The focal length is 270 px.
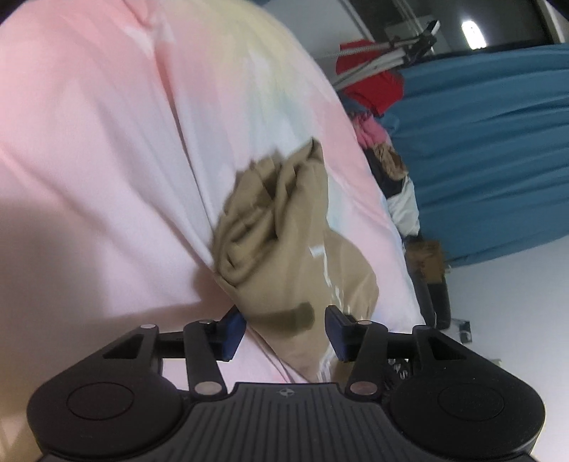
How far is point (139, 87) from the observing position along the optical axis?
14.2cm

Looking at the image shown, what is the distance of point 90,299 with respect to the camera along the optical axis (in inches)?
3.95

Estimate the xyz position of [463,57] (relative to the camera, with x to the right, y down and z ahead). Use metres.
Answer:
(0.981, -1.056, 0.940)

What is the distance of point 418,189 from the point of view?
1.624m

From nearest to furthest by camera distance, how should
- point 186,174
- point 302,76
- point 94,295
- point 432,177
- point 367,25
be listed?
point 94,295 → point 186,174 → point 302,76 → point 367,25 → point 432,177

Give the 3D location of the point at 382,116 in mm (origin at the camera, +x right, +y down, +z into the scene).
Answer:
(538, -738, 1306)

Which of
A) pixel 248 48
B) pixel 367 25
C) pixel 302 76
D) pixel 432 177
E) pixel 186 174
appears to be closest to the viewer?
pixel 186 174

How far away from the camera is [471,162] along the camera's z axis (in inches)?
54.07

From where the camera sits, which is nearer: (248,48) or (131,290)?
(131,290)

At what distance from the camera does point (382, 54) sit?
31.32 inches

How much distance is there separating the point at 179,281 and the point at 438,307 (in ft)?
6.467

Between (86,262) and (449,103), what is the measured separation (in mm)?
1709

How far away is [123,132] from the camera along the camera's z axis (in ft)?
0.421

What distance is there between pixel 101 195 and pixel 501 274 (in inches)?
93.75

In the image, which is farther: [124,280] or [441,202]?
[441,202]

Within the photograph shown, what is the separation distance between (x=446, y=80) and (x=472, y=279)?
59.91 inches

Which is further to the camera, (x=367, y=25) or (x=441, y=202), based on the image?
(x=441, y=202)

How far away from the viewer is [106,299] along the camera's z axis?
108 mm

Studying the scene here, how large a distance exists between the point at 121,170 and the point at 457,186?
1908 mm

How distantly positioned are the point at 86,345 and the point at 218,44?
0.294 metres

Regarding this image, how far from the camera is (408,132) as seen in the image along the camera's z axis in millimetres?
1389

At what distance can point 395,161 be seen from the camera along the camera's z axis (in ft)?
4.164

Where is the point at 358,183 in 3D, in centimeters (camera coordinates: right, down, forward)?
(14.0, -12.4, 50.2)
